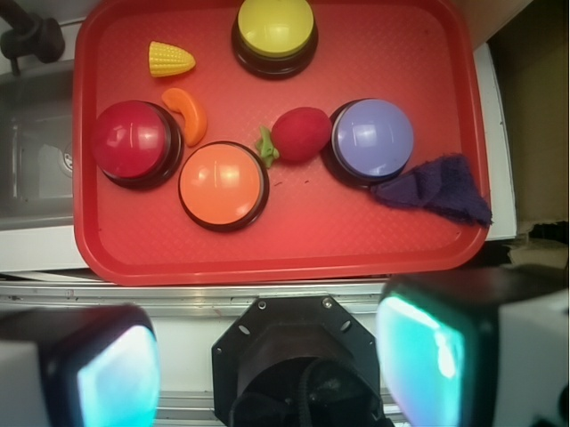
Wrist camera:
**Question:** distance camera the red tray at (293,248)
**Answer:** 29.4 centimeters

**Question:** From the yellow button at (276,30), how far is the red tray at (293,248)?
**Answer:** 20.6 centimeters

**Question:** Could you work out the distance between the small yellow toy corn cob at (171,60) and the point at (345,111)?
**Answer:** 17.4 centimeters

**Question:** At what distance from the camera does the small yellow toy corn cob at (171,60) appear?
**Answer:** 27.7 centimeters

**Question:** I'd like the distance from the camera to the yellow button at (276,30).
**Answer:** 26.3 centimeters

**Question:** How far is the point at (253,49) away from the point at (493,141)?
**Answer:** 28.1 centimeters

**Question:** the point at (345,111) vs the point at (493,141), which is further away
**Answer:** The point at (493,141)

**Question:** What's the straight distance from the point at (226,46) over to the point at (473,51)?
**Answer:** 27.1 centimeters

